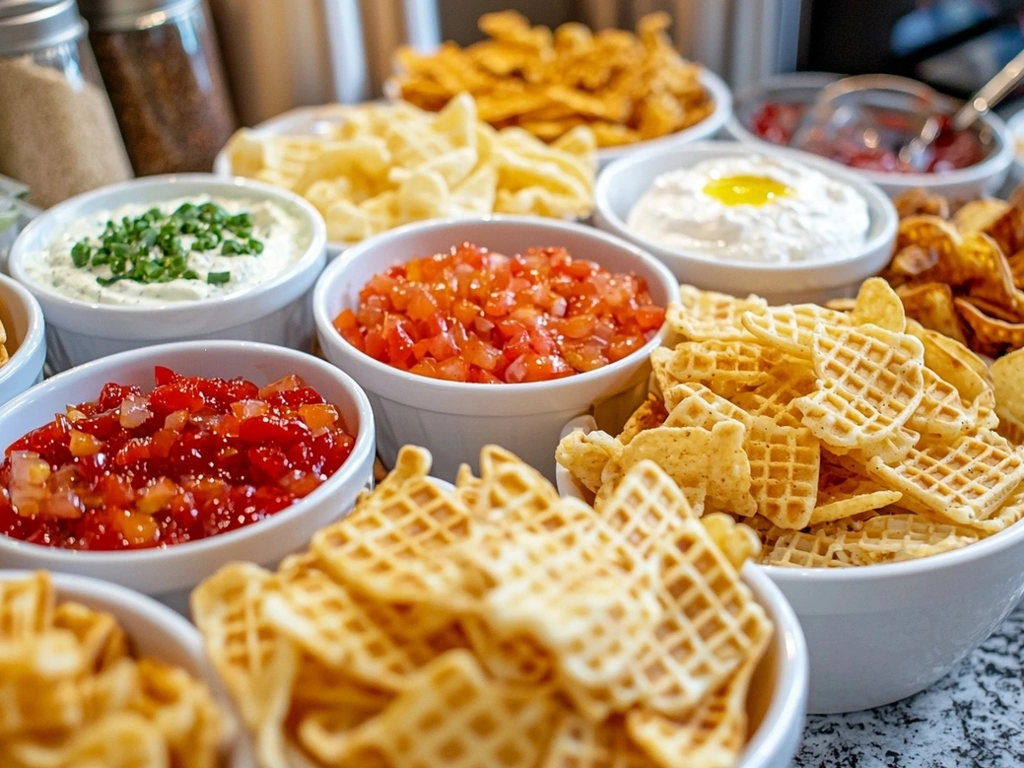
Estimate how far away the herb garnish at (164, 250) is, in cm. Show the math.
Endpoints: (73, 264), (262, 243)
Real size ~ 7.3 cm
Size in the image = sqrt((262 - 73)**2 + (264 - 243)**2) = 190 px
Focal length ~ 1880 px
Depth = focal length * real size / size in the image = 1880 * 7.3 / 190 = 72.2 cm
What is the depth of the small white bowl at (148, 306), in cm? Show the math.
Endpoints: (8, 269), (325, 241)
Real size ~ 12.0 cm
Size in the image = sqrt((325 - 8)**2 + (269 - 241)**2) = 318 px
Depth = focal length * real size / size in the image = 1880 * 12.0 / 318 = 70.9 cm
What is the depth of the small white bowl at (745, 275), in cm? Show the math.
Endpoints: (594, 187), (894, 250)
Real size ~ 12.2 cm
Size in the image = sqrt((894 - 594)**2 + (250 - 187)**2) = 307 px
Depth = focal length * real size / size in the image = 1880 * 12.2 / 307 = 74.7 cm
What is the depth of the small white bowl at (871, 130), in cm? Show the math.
Endpoints: (745, 88), (1003, 182)
Real size ~ 13.0 cm
Size in the image = sqrt((1003 - 745)**2 + (182 - 88)**2) = 275 px
Depth = focal length * real size / size in the image = 1880 * 13.0 / 275 = 88.9 cm
